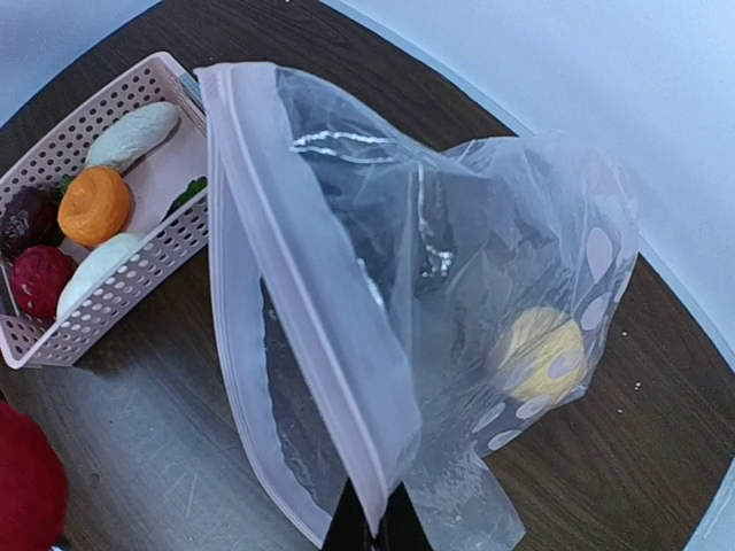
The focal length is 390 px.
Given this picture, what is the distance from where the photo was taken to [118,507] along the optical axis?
0.27 metres

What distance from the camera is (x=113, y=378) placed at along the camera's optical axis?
0.31 metres

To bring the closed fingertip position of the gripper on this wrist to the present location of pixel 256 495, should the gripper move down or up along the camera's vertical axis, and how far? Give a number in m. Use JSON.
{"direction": "down", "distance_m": 0.139}

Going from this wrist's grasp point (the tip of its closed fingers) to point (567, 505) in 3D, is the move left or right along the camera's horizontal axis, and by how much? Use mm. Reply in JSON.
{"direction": "right", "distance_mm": 187}

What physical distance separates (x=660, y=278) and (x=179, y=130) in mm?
591

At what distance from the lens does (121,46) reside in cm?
44.4

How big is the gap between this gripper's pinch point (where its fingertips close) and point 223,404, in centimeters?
26.5

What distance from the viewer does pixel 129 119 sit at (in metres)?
0.34

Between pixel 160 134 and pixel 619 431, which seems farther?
pixel 160 134

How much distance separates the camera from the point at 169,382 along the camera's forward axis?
1.030ft

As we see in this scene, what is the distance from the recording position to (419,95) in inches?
16.80

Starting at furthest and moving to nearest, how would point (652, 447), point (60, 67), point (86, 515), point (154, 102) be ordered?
1. point (60, 67)
2. point (154, 102)
3. point (652, 447)
4. point (86, 515)

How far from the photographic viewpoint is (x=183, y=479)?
0.29 metres

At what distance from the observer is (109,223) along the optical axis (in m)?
0.32

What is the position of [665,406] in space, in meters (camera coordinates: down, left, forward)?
(0.149, -0.325, 0.331)

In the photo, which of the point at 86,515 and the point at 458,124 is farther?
the point at 458,124

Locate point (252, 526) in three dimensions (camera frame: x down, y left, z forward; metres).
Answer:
(0.222, 0.106, 0.281)

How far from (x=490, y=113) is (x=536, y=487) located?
0.41 meters

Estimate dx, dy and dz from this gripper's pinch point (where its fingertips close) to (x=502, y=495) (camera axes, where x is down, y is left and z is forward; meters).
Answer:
(0.146, -0.115, 0.208)

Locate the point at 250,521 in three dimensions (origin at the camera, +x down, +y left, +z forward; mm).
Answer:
(218, 107, 282)

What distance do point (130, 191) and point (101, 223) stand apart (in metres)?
0.07

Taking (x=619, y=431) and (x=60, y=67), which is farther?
(x=60, y=67)

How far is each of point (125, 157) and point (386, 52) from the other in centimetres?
34.0

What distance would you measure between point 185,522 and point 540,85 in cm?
57.4

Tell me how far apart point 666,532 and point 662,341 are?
22.8cm

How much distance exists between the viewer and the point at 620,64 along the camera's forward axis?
0.931ft

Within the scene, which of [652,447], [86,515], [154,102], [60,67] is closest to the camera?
[86,515]
